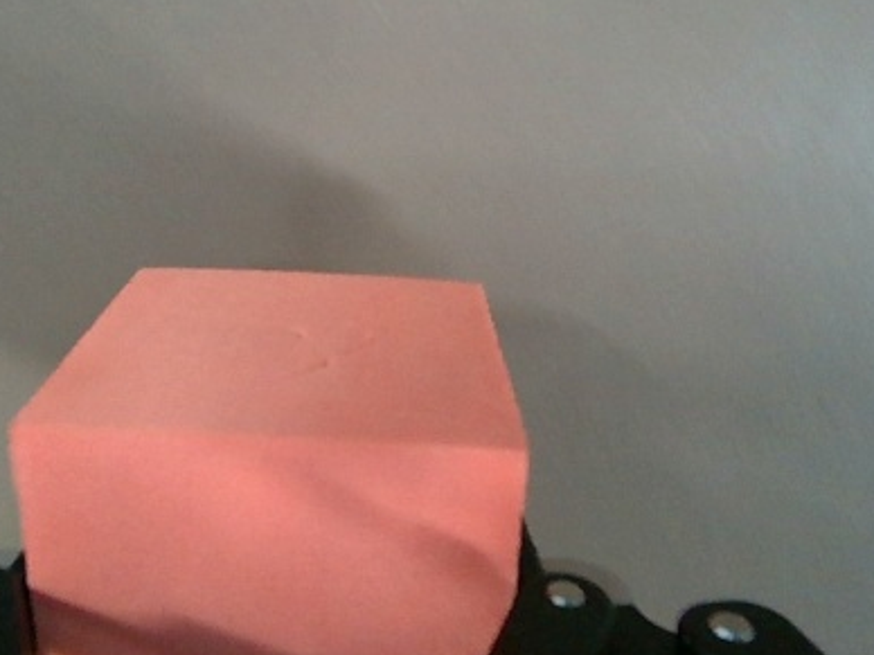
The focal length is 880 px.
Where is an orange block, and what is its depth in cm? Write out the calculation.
Pixel: (271, 462)
Endpoints: (19, 501), (523, 501)
Span in the image = 523 - 19 = 504 px
Real span ≈ 6.1 cm
Depth = focal length · real span / span in the image = 880 · 6.1 / 504 = 10.7 cm
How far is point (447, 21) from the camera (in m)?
0.191
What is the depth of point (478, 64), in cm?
19.2
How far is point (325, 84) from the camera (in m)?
0.198
